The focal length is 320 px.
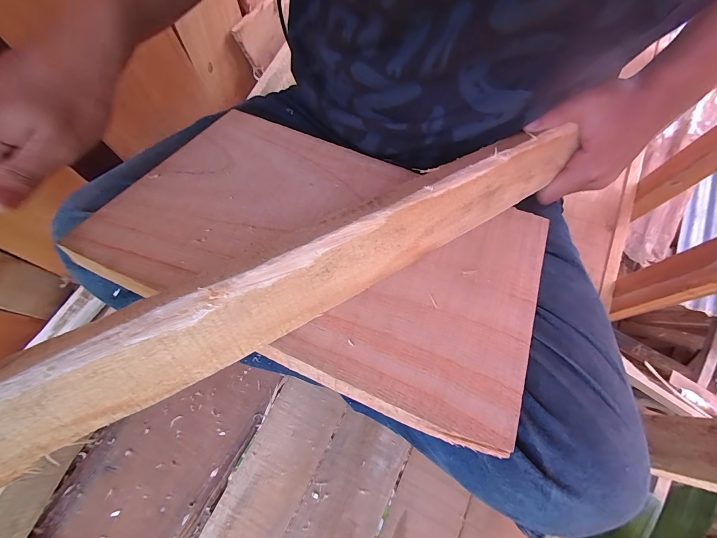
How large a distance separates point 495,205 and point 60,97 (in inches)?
12.20

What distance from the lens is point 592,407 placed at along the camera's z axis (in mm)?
205

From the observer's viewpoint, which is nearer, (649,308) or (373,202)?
(373,202)

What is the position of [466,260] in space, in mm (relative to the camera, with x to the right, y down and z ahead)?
(83, -6, 243)

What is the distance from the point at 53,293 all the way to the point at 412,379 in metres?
0.503

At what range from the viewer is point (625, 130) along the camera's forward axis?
267 mm

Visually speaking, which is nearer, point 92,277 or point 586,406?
point 586,406

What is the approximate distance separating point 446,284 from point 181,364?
17.3 centimetres

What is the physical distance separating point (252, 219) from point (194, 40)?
409 millimetres

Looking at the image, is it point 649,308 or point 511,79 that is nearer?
point 511,79

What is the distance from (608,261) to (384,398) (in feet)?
1.646

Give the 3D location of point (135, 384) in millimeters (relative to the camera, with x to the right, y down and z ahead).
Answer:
(-109, 57, 157)

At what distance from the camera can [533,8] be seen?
0.168m

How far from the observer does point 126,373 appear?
0.499 feet

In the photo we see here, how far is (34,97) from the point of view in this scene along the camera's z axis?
0.635 ft

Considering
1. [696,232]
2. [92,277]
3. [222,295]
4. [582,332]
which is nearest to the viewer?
[222,295]

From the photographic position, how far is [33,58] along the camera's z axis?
19.9cm

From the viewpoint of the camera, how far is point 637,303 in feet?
1.425

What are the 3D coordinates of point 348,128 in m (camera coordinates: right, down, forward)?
(-0.010, -0.140, 0.318)

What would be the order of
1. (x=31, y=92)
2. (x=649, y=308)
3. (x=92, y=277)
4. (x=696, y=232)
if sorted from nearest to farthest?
1. (x=31, y=92)
2. (x=92, y=277)
3. (x=649, y=308)
4. (x=696, y=232)

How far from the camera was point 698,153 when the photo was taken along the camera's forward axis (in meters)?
0.439

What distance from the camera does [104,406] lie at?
0.152 meters

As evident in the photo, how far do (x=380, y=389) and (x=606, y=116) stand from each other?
0.287 meters
